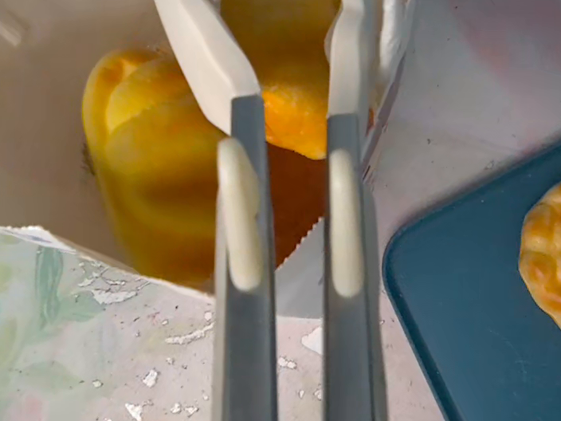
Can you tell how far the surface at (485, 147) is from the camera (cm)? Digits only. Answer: 39.5
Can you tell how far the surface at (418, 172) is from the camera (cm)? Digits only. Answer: 40.1
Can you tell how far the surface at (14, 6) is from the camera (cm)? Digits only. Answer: 20.8
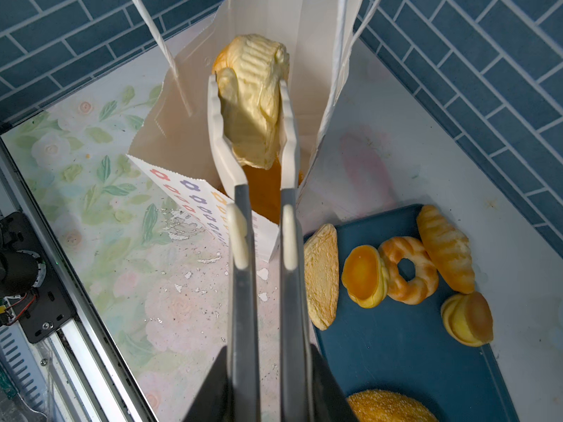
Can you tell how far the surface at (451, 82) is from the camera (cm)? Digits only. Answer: 47.4
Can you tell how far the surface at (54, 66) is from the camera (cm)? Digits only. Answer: 44.8
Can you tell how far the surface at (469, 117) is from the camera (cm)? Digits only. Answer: 48.2
